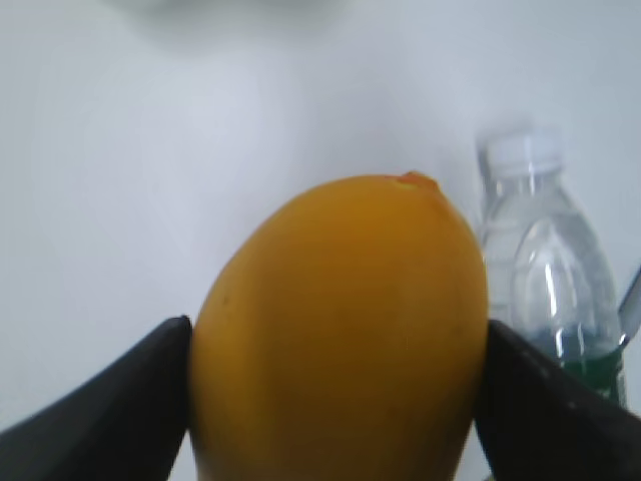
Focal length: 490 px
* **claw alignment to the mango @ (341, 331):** Right 0.002 m, up 0.024 m.
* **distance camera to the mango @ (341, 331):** 0.087 m.
